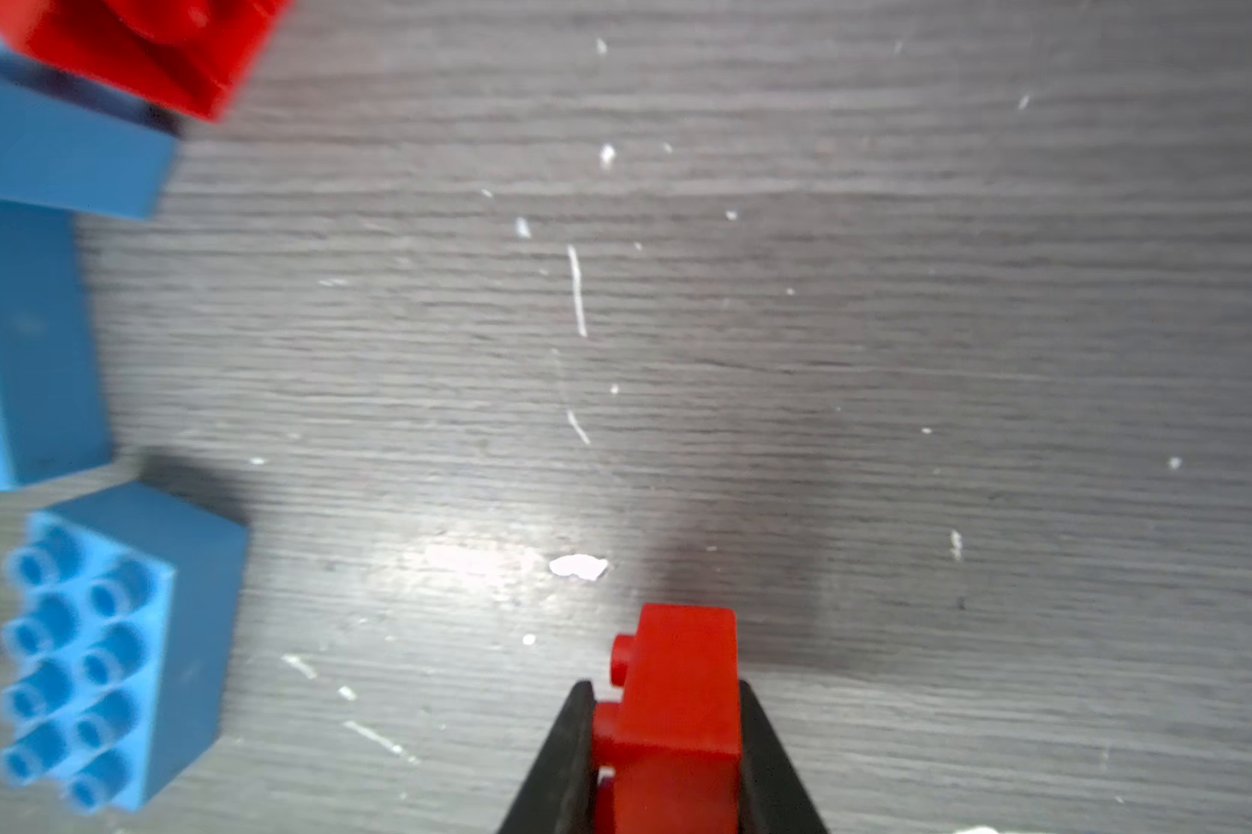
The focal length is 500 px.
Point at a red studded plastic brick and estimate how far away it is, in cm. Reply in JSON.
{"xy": [667, 736], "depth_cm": 7.3}
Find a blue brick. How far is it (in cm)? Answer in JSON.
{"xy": [124, 571], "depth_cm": 10.2}
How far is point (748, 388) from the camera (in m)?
0.103
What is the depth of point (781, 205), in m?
0.096
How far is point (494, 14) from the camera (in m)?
0.094
